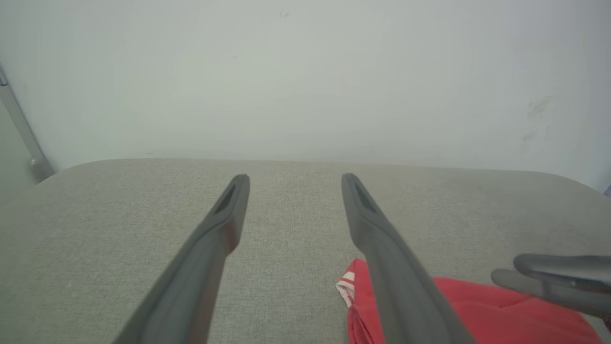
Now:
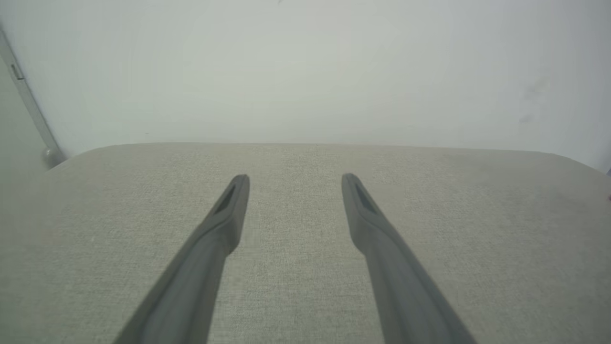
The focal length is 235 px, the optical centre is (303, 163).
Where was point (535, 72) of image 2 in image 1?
[541, 90]
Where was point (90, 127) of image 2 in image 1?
[78, 136]
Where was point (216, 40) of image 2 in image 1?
[213, 50]
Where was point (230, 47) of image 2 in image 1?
[228, 57]
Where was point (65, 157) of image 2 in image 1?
[52, 170]
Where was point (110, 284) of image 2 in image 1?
out of view
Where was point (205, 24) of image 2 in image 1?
[201, 33]
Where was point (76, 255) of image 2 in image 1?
[51, 305]
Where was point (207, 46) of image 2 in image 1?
[203, 55]
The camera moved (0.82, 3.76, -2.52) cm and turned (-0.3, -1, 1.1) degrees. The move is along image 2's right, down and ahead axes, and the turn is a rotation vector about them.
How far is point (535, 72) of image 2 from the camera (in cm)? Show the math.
Same point in image 1: (541, 90)
Lens distortion: too large to triangulate
Depth: about 61.4 cm
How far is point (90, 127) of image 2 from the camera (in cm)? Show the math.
Same point in image 1: (78, 136)
Lens distortion: too large to triangulate
Depth: about 63.8 cm
